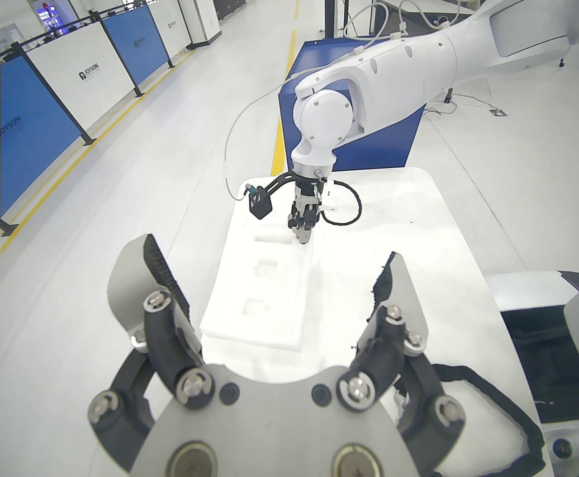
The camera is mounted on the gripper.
Prompt: Is the spot at pixel [258, 75] nearer to the point the photo was taken from than the spot at pixel [233, 104]? Return a boolean.
Response: false

Prompt: Is the spot at pixel [78, 42] nearer to the point the photo was taken from than the spot at pixel [78, 236]? Return a boolean.
Response: false

Prompt: Is the spot at pixel [144, 61] nearer to the point the photo was taken from than the spot at pixel [245, 48]? Return a boolean.
Response: true

